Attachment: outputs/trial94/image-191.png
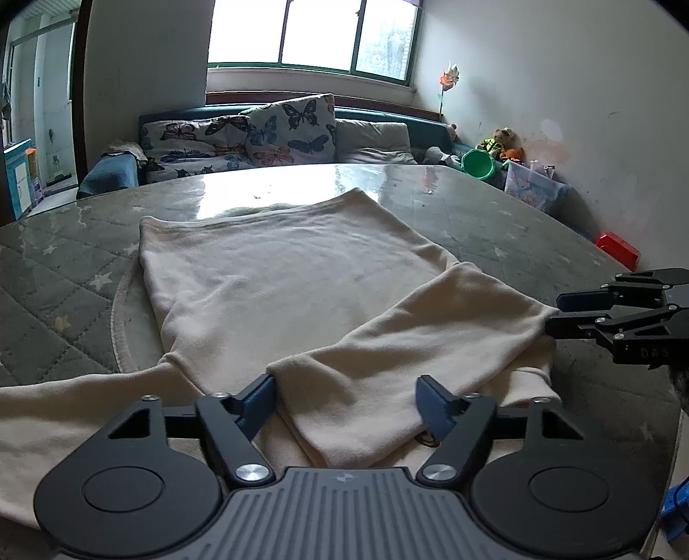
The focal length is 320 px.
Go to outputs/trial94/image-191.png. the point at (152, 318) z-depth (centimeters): 20.8
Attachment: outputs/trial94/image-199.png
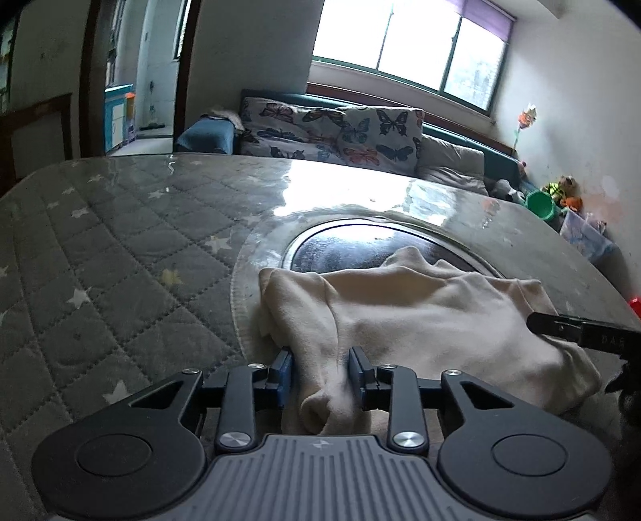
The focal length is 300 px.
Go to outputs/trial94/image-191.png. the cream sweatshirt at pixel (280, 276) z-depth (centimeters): 26.5
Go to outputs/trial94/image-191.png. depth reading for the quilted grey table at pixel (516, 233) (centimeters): 45.1
